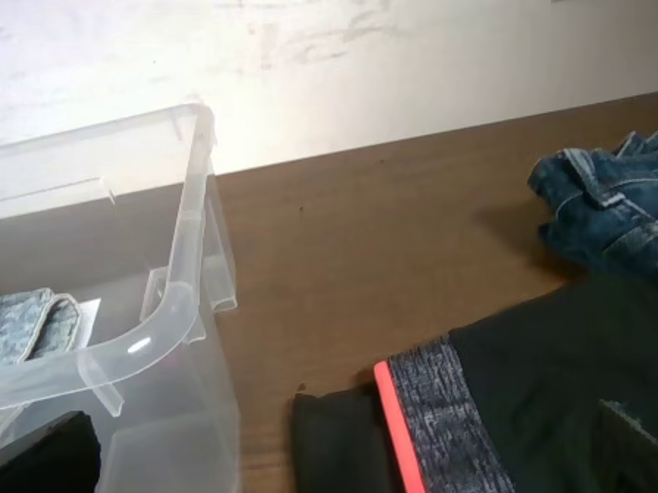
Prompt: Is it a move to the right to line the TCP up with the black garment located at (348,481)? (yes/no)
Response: Yes.

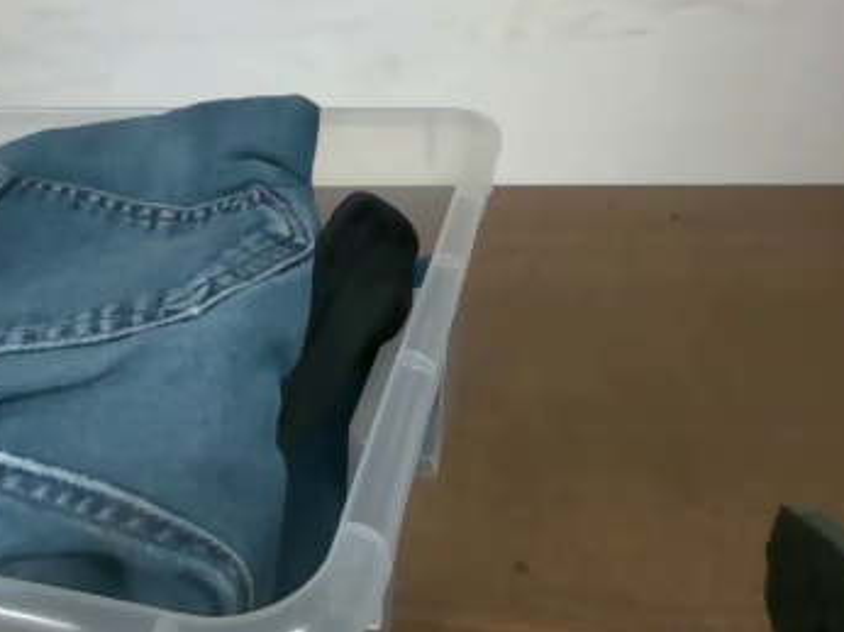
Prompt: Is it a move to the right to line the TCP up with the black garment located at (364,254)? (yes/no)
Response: Yes.

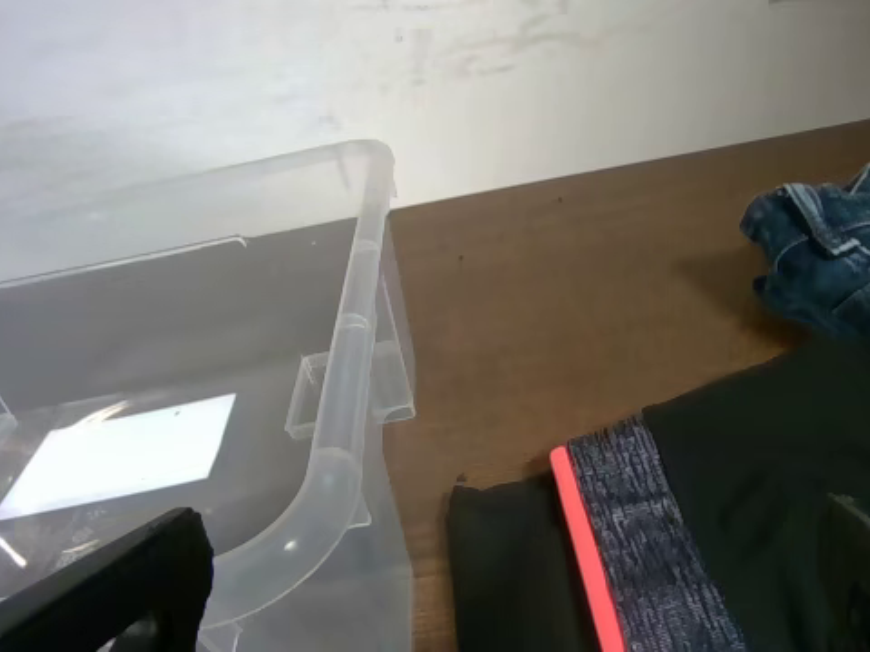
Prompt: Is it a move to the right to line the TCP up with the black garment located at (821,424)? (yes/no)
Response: Yes.

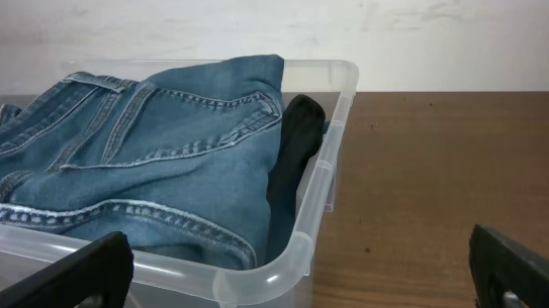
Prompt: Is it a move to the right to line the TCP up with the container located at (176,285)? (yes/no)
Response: No.

